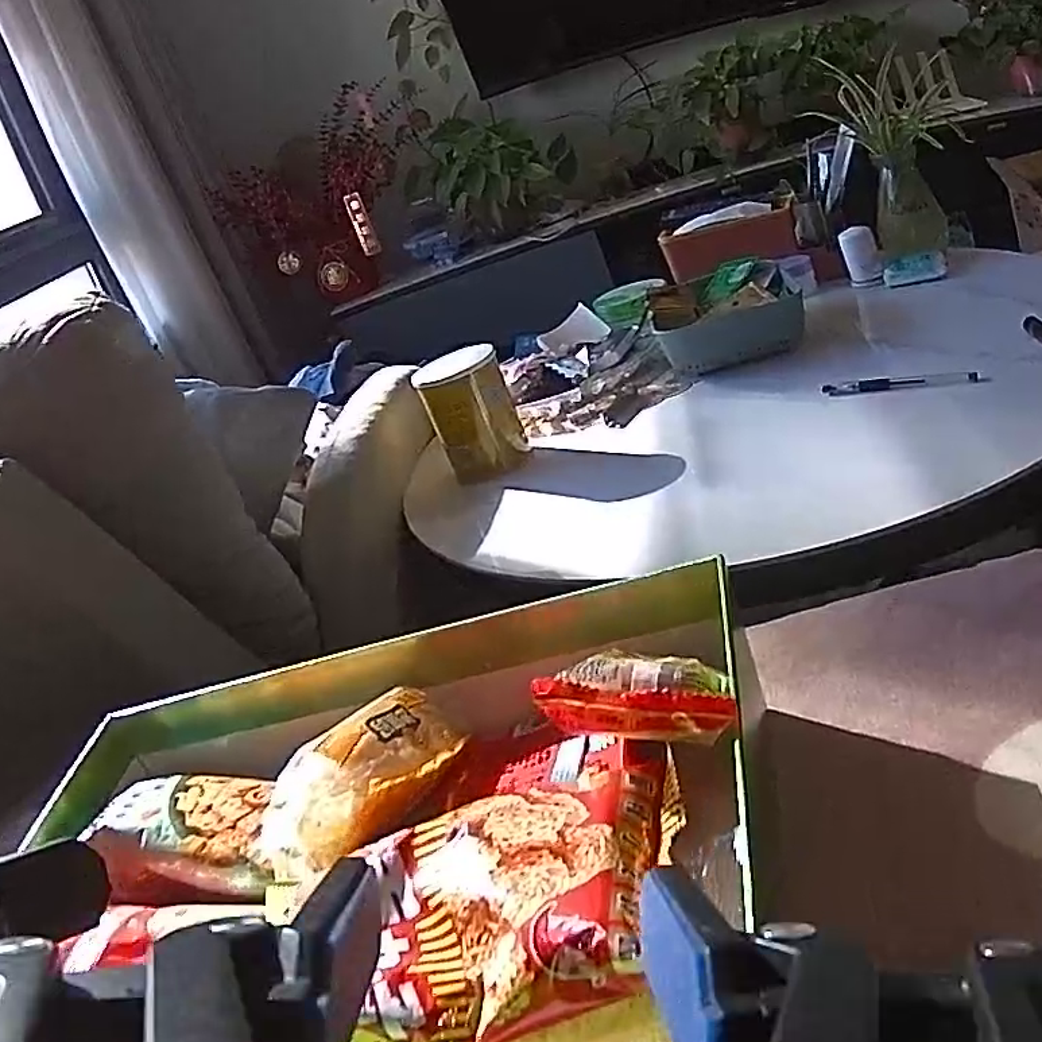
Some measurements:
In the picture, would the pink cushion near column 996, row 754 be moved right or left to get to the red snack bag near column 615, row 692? left
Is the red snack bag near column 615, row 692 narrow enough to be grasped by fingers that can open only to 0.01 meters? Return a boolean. False
